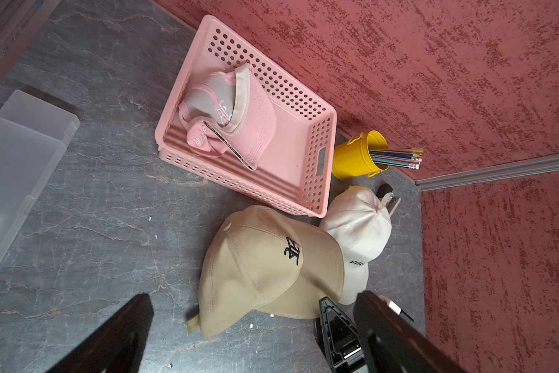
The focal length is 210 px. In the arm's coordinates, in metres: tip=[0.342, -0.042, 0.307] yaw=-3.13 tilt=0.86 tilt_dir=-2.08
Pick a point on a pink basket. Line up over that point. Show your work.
Pink basket: at (323, 148)
Where the gripper would land: (161, 257)
Error right in the picture: about 0.319 m
Error up in the picture: about 0.217 m
Picture right, in the arm's axes = (cos(yaw), sin(yaw)) = (cos(-3.13), sin(-3.13)) = (-1.000, -0.012)
Picture up, in the arm's axes = (-sin(yaw), cos(yaw)) = (0.012, -1.000)
Move = error right * picture right + error up * picture up = 0.319 * (-1.000, -0.012) + 0.217 * (0.012, -1.000) = (-0.316, -0.221) m
Goal = tip + move = (0.342, -0.042) + (-0.316, -0.221) = (0.026, -0.263) m
Length of the move = sqrt((-0.316)^2 + (-0.221)^2) = 0.386 m
Already lined up (within 0.02 m)? 0.386 >= 0.02, so no
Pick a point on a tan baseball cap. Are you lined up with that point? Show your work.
Tan baseball cap: at (257, 266)
Where the gripper would land: (161, 257)
Error right in the picture: about 0.121 m
Error up in the picture: about -0.009 m
Picture right, in the arm's axes = (cos(yaw), sin(yaw)) = (cos(-3.13), sin(-3.13)) = (-1.000, -0.012)
Picture up, in the arm's axes = (-sin(yaw), cos(yaw)) = (0.012, -1.000)
Move = error right * picture right + error up * picture up = 0.121 * (-1.000, -0.012) + (-0.009) * (0.012, -1.000) = (-0.121, 0.008) m
Goal = tip + move = (0.342, -0.042) + (-0.121, 0.008) = (0.221, -0.034) m
Length of the move = sqrt((-0.121)^2 + 0.008^2) = 0.121 m
Lined up (within 0.02 m)? 0.121 >= 0.02, so no
